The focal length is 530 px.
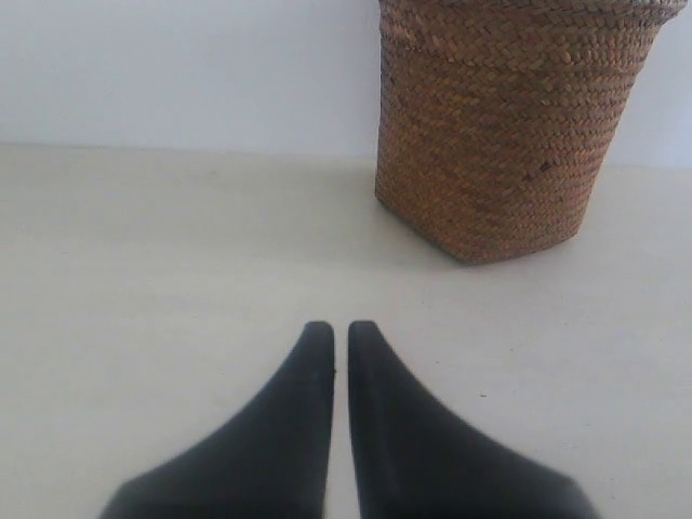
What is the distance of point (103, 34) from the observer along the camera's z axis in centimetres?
58.7

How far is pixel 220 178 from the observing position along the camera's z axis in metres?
0.61

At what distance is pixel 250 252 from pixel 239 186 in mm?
133

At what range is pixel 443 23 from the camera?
402 mm

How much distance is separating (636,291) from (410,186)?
22.1 centimetres

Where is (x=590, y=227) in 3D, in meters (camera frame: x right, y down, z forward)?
(0.264, -0.008, 0.572)

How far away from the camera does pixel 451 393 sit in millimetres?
361

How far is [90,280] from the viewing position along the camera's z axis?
435 mm

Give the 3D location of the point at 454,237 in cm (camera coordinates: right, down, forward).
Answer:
(10.1, 0.2, 48.5)

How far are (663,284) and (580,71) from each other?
0.22 m

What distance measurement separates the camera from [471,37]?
39.5cm

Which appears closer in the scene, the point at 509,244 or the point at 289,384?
the point at 289,384

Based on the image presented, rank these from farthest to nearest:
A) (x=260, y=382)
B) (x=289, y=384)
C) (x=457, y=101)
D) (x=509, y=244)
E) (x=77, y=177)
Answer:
(x=77, y=177)
(x=509, y=244)
(x=457, y=101)
(x=260, y=382)
(x=289, y=384)

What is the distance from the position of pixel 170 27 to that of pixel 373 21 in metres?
0.23

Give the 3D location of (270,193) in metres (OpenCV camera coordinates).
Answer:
(-0.081, -0.047, 0.588)

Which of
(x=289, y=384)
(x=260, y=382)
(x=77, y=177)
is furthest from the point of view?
(x=77, y=177)

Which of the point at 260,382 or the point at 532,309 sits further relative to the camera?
the point at 532,309

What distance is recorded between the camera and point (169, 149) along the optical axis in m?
0.67

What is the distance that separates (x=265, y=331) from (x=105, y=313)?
0.399ft

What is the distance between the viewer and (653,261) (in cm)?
52.3

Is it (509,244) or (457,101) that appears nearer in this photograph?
(457,101)

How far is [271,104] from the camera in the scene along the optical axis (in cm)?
64.5

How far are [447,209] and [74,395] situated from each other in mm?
323
